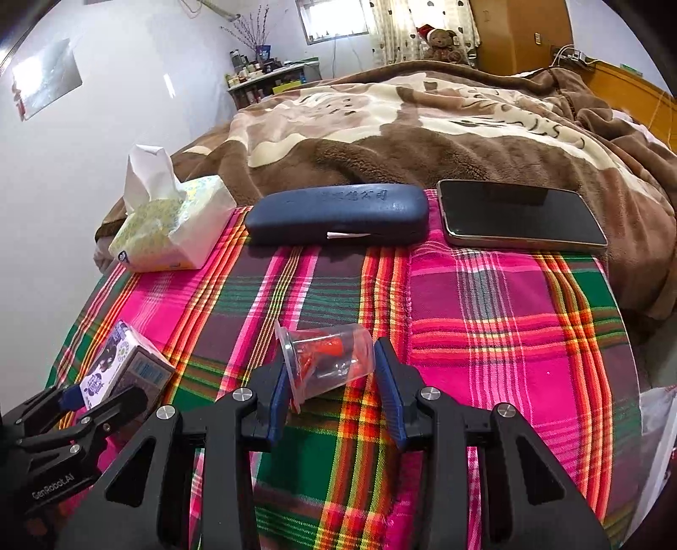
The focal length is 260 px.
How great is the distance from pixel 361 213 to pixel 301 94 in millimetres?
1303

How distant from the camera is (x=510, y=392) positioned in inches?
3.93

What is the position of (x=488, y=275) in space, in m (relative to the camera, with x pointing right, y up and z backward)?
(0.101, 0.004, -0.147)

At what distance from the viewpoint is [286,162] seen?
41.3 cm

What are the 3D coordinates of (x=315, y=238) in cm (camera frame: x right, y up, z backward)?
(-1.3, 3.3, -19.9)

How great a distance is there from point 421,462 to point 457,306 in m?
0.09

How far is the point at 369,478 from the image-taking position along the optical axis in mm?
93

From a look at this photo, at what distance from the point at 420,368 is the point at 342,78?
150.1 centimetres

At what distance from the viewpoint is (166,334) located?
18.1cm

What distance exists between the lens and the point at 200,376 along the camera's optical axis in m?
0.15

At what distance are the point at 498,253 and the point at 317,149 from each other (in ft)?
1.06

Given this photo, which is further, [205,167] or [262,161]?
[262,161]

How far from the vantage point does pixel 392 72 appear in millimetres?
958

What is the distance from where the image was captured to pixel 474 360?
117 millimetres

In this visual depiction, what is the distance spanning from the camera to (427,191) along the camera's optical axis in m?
0.21

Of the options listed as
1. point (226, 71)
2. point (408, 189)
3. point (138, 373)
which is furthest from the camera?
point (226, 71)

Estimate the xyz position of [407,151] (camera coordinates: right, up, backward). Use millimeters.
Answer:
(108, 187, -332)

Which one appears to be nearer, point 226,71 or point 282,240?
point 282,240

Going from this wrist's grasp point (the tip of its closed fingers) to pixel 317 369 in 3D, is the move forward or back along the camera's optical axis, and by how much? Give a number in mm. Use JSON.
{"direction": "back", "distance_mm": 24}

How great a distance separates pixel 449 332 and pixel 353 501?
0.330 feet

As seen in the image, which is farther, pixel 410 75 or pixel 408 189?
pixel 410 75

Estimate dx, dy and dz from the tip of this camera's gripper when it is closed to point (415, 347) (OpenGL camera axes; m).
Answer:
(0.043, 0.001, -0.001)

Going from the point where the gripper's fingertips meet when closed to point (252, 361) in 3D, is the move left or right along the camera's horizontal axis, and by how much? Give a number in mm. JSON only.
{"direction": "left", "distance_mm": 50}

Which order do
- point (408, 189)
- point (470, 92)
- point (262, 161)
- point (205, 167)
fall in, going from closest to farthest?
point (408, 189)
point (205, 167)
point (262, 161)
point (470, 92)

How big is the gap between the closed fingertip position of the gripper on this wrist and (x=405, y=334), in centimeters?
4.1

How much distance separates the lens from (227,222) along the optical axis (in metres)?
0.26

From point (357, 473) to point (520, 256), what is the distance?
16.9 cm
